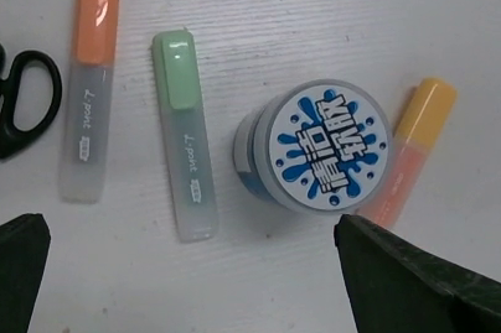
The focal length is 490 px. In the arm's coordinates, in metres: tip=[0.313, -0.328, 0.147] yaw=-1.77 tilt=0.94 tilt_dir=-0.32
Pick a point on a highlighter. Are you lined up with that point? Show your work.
Highlighter: pixel (81, 176)
Spot straight below the gripper: (164, 209)
Gap right in the image ≈ -0.047 m
Gap up in the image ≈ 0.019 m
Image right, in the arm's axes = (cos(yaw), sin(yaw)) = (cos(-1.77), sin(-1.77)) = (-0.198, -0.980)
Image up, in the arm's axes = (-sin(yaw), cos(yaw)) = (0.980, -0.198)
Move = gap right × image right + gap up × image up = -0.047 × (-0.198, -0.980) + 0.019 × (0.980, -0.198) = (0.028, 0.042) m
Target = tip + move = (0.313, -0.328) + (0.028, 0.042) = (0.341, -0.286) m
Length of the move = √(0.028² + 0.042²) = 0.050 m
Lined up (within 0.02 m)? 0.050 ≥ 0.02, so no
